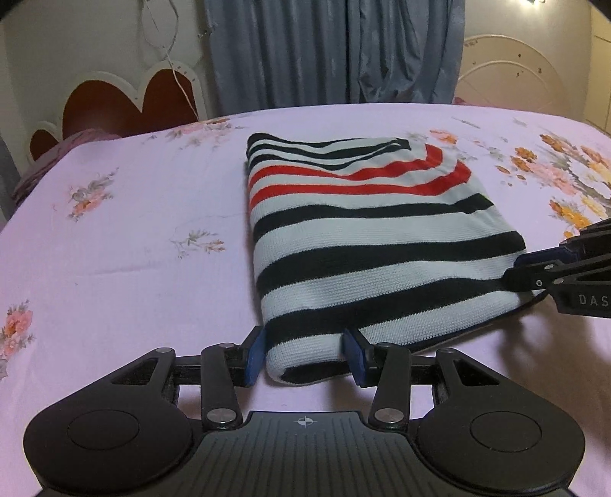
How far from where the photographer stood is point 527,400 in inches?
2.14

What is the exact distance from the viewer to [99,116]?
1247mm

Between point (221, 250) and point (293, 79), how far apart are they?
150.7cm

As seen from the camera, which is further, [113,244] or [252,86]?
[252,86]

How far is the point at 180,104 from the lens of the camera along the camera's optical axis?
4.423ft

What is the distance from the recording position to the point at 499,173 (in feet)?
1.046

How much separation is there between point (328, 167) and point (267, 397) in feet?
0.721

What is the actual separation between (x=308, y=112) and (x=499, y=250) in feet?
1.552

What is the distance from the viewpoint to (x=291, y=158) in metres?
0.277

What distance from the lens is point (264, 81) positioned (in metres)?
1.342

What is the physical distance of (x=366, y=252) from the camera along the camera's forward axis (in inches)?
6.67

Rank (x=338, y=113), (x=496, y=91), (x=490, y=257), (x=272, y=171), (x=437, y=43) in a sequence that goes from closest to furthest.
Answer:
(x=490, y=257) → (x=272, y=171) → (x=338, y=113) → (x=437, y=43) → (x=496, y=91)

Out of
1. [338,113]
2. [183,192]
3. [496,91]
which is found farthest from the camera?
[496,91]

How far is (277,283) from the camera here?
0.165m

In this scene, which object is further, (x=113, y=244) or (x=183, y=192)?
(x=183, y=192)

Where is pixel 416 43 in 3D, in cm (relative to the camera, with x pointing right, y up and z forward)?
(59.9, 119.8, 110.4)

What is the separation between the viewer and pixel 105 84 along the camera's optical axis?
3.753 feet

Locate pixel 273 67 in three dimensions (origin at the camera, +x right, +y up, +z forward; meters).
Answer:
(-0.173, 1.070, 1.272)

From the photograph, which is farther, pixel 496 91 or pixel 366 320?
pixel 496 91

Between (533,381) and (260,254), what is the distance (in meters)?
0.203

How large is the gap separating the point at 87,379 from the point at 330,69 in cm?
167.1

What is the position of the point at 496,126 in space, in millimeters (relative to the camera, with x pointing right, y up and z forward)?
(428, 312, 480)

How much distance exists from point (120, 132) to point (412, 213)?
1845 millimetres
